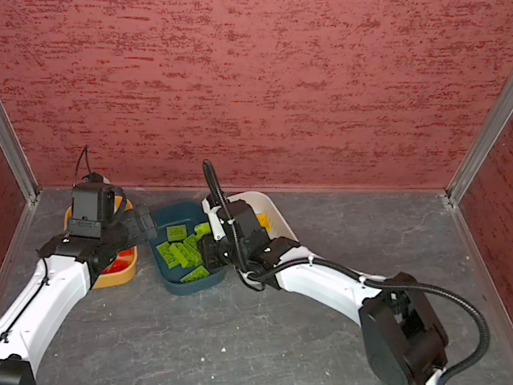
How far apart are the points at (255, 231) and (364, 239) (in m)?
0.48
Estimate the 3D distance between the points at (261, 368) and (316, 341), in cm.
13.4
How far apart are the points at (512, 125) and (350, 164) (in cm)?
38.0
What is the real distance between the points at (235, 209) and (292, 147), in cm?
45.9
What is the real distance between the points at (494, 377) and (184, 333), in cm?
64.9
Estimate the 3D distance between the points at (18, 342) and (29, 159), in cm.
84.6
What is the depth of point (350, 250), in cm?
111.8
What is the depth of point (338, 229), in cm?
116.0
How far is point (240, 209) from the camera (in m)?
0.76
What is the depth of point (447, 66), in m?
0.99
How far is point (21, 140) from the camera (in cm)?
114.9
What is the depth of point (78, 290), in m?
0.59
